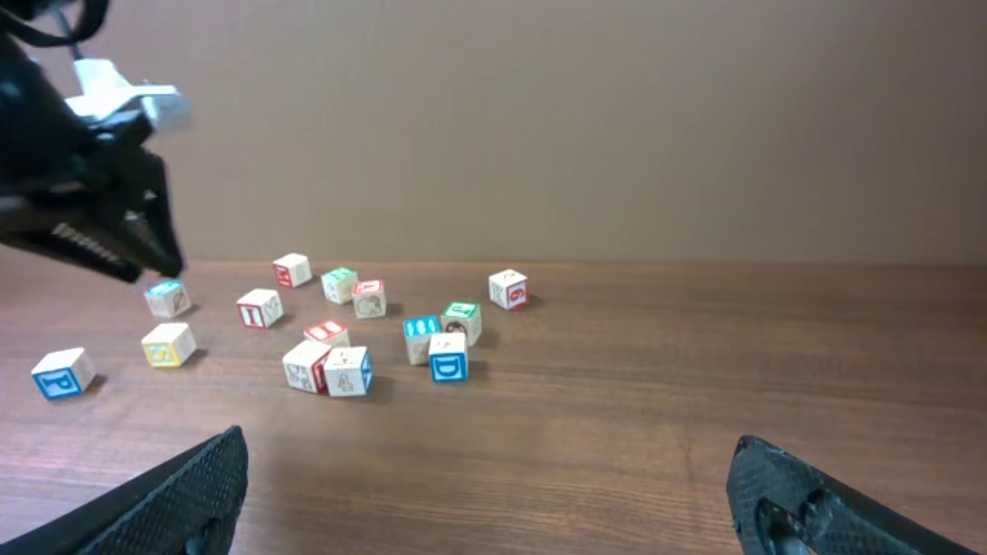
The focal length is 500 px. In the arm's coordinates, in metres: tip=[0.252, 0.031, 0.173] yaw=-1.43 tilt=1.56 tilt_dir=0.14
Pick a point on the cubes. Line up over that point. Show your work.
Cubes: at (449, 359)
Going straight down, the gripper lands: below the picture
Error right in the picture ≈ -0.043 m
Error up in the picture ≈ 0.269 m
Picture right, in the arm's axes = (cos(yaw), sin(yaw)) = (cos(-1.43), sin(-1.43)) = (0.140, -0.990)
Picture up, in the arm's axes = (-sin(yaw), cos(yaw)) = (0.990, 0.140)
Move = error right * picture right + error up * picture up = -0.043 * (0.140, -0.990) + 0.269 * (0.990, 0.140) = (0.260, 0.080) m
New position = tip + move = (0.252, 0.031) + (0.260, 0.080) = (0.512, 0.111) m
Length of the move = sqrt(0.260^2 + 0.080^2) = 0.272 m
Already lined up (within 0.02 m)? 0.272 >= 0.02, so no
